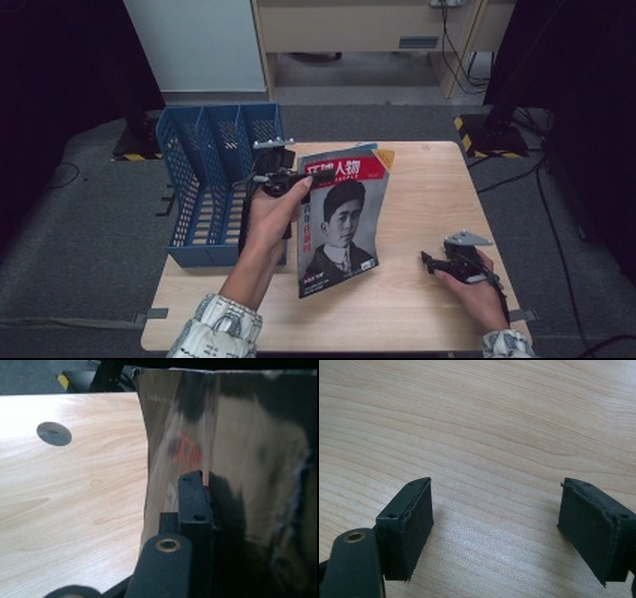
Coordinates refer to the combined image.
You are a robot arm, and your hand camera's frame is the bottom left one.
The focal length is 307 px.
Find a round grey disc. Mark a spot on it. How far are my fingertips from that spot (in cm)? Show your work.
Where the fingertips would meet: pixel (205, 500), depth ~ 11.4 cm
Round grey disc: pixel (54, 432), depth ~ 44.9 cm
Ahead = object depth - fingertip depth = 44.9 - 11.4 = 33.5 cm
Right of the fingertips ~ -19.4 cm
Down from the fingertips ~ -7.7 cm
Straight-line distance = sqrt(ahead**2 + right**2 + down**2) = sqrt(33.5**2 + (-19.4)**2 + (-7.7)**2) = 39.5 cm
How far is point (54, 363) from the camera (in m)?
1.625
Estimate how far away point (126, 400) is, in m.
0.602
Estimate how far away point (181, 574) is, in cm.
6.4
